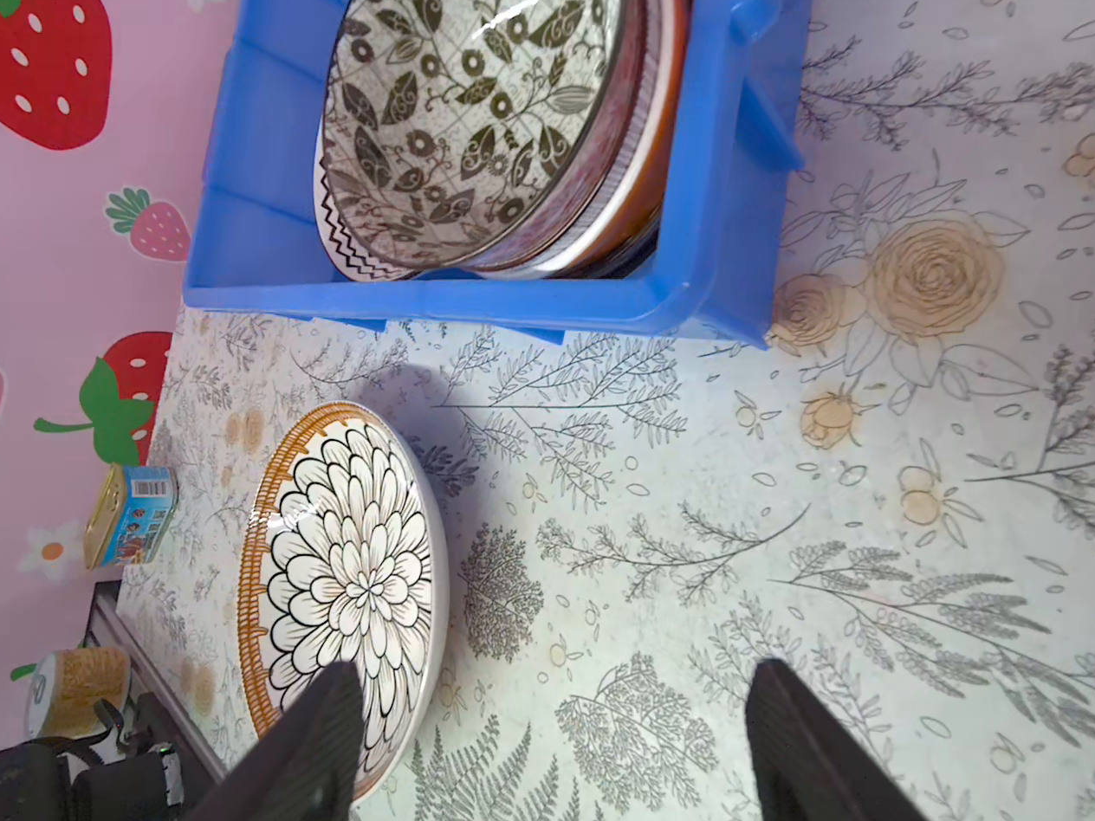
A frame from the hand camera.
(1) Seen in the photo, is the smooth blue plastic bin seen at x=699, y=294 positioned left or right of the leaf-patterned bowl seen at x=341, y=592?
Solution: right
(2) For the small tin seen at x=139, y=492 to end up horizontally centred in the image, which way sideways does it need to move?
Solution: right
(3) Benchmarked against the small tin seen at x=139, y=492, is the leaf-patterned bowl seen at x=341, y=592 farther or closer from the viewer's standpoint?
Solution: closer
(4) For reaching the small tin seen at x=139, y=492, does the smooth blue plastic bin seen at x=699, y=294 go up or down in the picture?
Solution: down
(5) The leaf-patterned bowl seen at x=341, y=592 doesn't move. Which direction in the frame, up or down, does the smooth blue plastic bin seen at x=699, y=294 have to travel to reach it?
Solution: down
